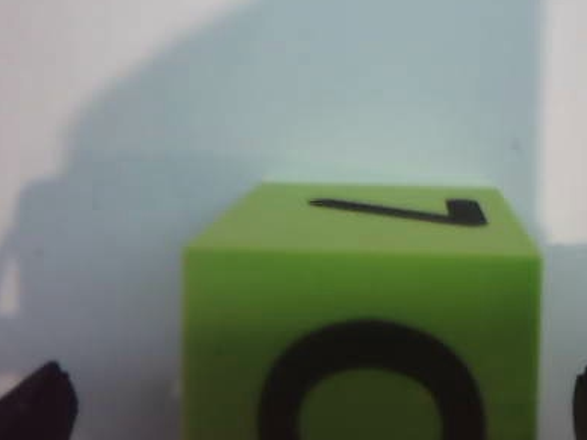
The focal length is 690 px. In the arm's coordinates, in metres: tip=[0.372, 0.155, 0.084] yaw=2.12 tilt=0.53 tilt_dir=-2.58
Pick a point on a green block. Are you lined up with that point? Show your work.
Green block: at (360, 354)
Going straight down, the gripper lands at: (327, 390)
Offset right in the image ≈ 0.005 m
Offset up in the image ≈ 0.005 m
Image right, in the arm's axes = (cos(yaw), sin(yaw)) = (cos(2.12), sin(2.12)) = (-0.522, 0.853)
Image up, in the arm's axes = (-sin(yaw), cos(yaw)) = (-0.853, -0.522)
Move = offset right · image right + offset up · image up = 0.005 · (-0.522, 0.853) + 0.005 · (-0.853, -0.522) = (-0.007, 0.002) m
Target = tip + move = (0.372, 0.155) + (-0.007, 0.002) = (0.365, 0.157) m
Distance to move = √((-0.007)² + 0.002²) = 0.007 m
Lined up (within 0.02 m)? 0.007 < 0.02, so yes
